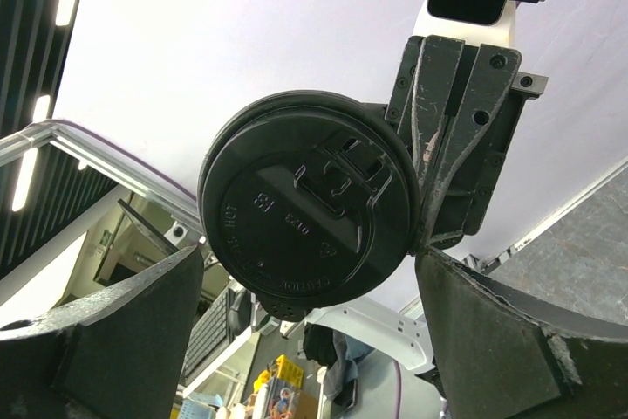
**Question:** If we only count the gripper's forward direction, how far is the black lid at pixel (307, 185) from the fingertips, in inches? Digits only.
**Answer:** 0.6

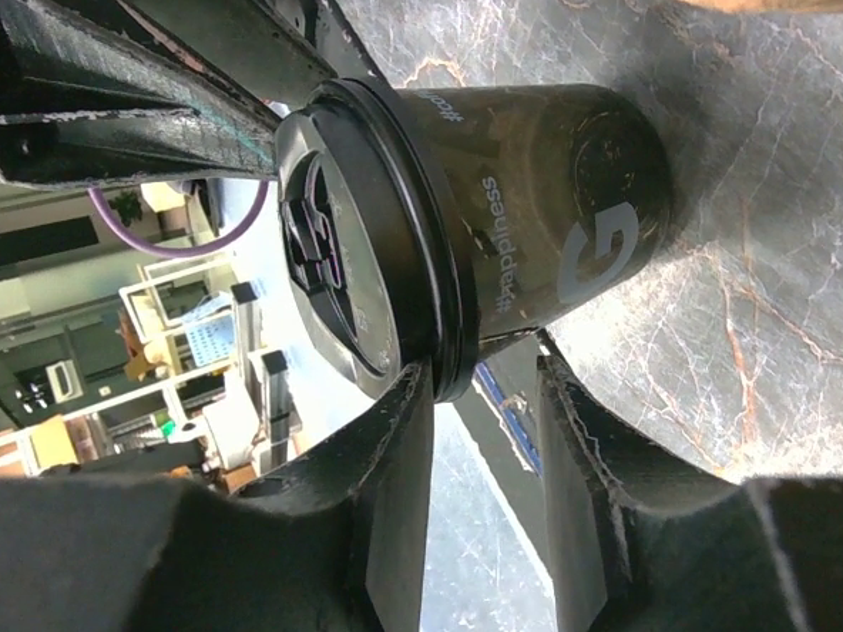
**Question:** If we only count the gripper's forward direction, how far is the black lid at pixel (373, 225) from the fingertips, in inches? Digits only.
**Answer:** 0.6

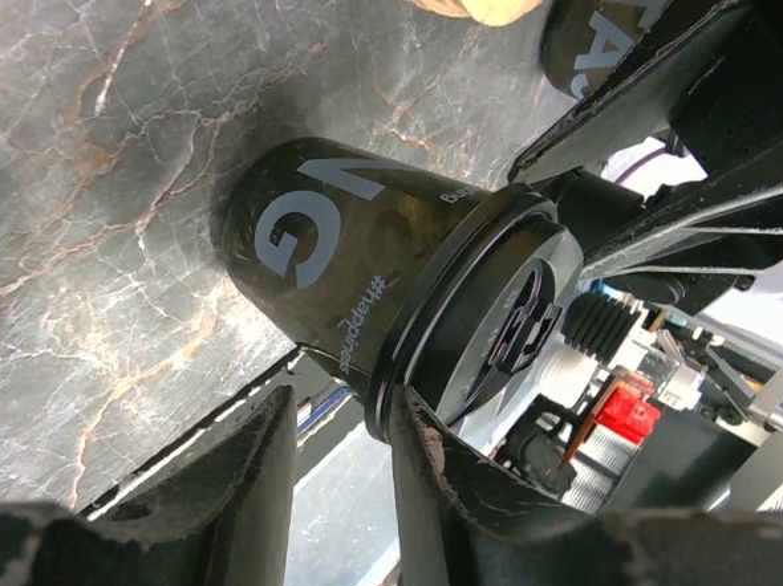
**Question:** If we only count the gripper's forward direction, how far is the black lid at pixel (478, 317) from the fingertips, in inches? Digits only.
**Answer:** 0.5

